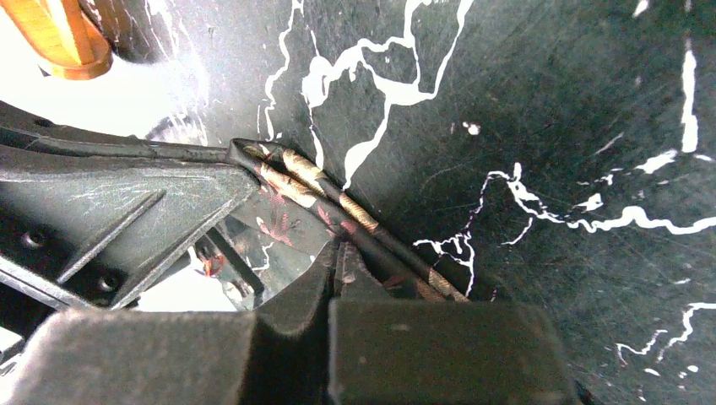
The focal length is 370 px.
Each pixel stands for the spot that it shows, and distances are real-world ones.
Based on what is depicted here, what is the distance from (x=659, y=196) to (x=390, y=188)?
72 millimetres

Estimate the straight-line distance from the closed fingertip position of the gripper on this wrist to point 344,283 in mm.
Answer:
53

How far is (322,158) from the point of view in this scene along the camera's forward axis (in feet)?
0.467

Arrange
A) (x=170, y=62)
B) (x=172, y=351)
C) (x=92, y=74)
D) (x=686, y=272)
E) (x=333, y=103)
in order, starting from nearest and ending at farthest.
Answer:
(x=172, y=351)
(x=686, y=272)
(x=333, y=103)
(x=170, y=62)
(x=92, y=74)

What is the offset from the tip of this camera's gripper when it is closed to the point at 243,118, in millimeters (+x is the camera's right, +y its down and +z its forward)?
(-46, -59, 21)

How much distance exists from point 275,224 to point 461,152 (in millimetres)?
112

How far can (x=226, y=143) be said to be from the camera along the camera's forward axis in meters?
0.196

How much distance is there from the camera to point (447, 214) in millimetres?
113

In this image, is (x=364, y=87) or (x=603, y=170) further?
(x=364, y=87)

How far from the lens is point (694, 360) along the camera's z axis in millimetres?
83

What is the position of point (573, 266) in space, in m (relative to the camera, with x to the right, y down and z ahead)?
(0.054, 0.015, 0.092)

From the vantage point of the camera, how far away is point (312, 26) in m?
0.112

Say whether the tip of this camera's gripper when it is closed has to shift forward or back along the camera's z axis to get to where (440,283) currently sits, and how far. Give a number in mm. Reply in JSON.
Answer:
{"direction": "back", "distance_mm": 24}

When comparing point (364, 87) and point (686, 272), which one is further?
point (364, 87)

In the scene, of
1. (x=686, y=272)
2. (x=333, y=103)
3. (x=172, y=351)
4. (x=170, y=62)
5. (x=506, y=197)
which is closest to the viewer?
(x=172, y=351)

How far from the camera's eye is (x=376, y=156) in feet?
0.398

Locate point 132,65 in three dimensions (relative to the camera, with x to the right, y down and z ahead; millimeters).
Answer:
(-148, -92, 237)

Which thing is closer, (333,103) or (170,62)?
(333,103)

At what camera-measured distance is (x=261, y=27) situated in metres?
0.129

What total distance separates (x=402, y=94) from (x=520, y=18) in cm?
3.6

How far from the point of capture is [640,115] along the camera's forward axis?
0.067 m

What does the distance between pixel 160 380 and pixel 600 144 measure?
0.275 feet

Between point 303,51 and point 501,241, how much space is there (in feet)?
0.284

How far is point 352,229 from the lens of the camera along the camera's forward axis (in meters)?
0.135

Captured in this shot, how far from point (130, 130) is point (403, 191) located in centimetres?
30.4

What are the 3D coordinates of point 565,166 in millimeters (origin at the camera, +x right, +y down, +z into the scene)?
(46, -9, 81)

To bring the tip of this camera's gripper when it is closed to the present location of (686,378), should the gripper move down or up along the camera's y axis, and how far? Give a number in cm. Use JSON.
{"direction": "down", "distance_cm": 2.3}
